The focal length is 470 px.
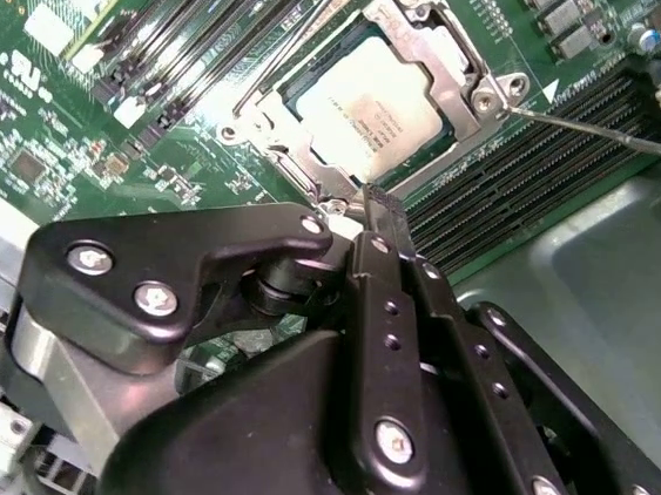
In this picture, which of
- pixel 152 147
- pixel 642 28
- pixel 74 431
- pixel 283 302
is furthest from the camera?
pixel 152 147

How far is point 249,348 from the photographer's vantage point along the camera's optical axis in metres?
0.236

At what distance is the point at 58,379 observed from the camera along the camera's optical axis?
2.81 inches

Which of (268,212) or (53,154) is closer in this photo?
(268,212)

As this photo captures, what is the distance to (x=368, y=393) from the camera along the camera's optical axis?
7.0 cm

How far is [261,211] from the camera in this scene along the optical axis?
110 mm

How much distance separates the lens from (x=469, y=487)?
72 millimetres

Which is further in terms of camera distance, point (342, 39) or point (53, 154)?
point (53, 154)

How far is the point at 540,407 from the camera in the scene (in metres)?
0.103

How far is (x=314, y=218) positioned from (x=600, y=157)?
129 millimetres

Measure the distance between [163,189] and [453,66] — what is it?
0.403 feet

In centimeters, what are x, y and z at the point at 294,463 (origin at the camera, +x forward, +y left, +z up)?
(6.2, 0.5, -2.9)

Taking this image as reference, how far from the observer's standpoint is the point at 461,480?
0.239 feet

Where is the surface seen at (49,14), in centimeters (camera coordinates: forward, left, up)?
(15.8, 9.6, 8.0)

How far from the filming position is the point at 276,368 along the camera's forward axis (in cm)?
7.5

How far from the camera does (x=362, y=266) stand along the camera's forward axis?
109 millimetres

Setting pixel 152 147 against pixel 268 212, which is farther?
pixel 152 147

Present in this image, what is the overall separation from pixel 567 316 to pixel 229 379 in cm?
14.2

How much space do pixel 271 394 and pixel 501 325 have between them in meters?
0.070

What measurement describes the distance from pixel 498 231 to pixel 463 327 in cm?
10.9

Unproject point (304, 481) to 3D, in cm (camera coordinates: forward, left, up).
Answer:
(6.0, 0.3, -3.1)

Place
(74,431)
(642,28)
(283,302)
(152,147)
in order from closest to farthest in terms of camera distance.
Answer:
(74,431) < (283,302) < (642,28) < (152,147)

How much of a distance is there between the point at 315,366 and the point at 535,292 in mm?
136
